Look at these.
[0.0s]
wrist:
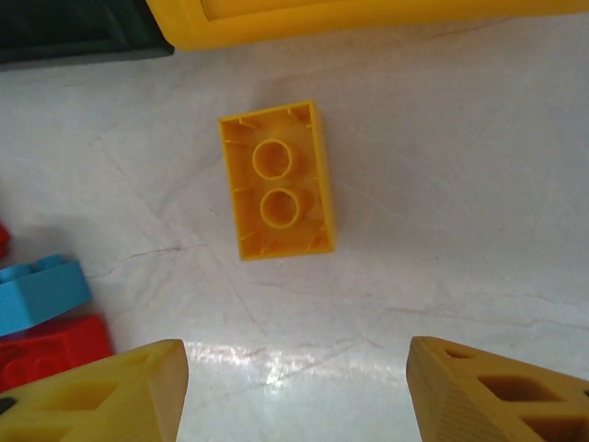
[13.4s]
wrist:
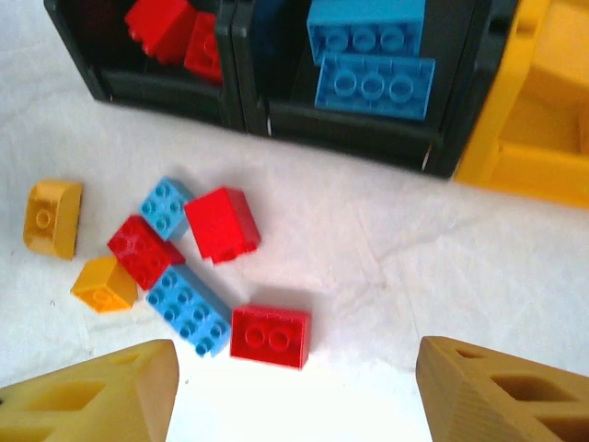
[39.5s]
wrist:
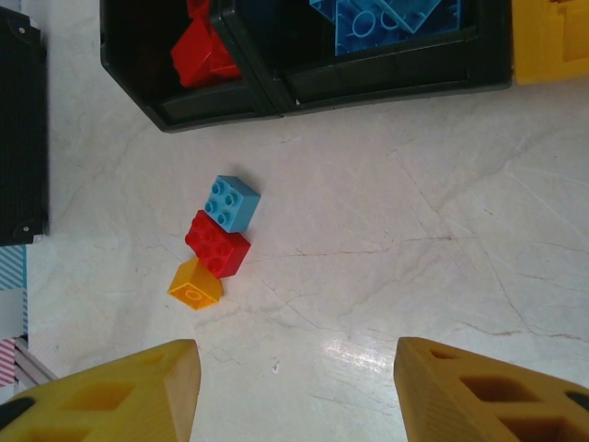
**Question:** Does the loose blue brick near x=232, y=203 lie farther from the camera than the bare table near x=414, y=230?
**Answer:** Yes.

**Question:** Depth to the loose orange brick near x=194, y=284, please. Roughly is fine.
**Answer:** 0.28 metres.

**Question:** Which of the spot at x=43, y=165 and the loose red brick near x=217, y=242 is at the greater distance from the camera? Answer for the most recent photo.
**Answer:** The spot at x=43, y=165.

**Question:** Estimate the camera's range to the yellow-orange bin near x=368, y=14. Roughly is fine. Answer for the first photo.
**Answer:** 0.10 metres.

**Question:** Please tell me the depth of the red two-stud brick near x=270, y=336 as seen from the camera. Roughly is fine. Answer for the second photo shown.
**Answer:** 0.23 metres.

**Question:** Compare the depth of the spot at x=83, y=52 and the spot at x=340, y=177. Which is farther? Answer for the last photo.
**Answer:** The spot at x=83, y=52.

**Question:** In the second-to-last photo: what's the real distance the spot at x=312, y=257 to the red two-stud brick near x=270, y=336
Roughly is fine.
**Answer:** 0.06 metres.

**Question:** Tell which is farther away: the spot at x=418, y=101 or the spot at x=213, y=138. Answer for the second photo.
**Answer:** The spot at x=213, y=138.

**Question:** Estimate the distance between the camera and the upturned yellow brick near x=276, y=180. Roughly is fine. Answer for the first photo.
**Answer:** 0.11 metres.

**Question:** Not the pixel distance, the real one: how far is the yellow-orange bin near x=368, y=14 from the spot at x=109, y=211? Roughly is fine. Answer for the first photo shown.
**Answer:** 0.13 metres.

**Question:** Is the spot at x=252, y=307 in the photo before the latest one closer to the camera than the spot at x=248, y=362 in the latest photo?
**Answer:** Yes.

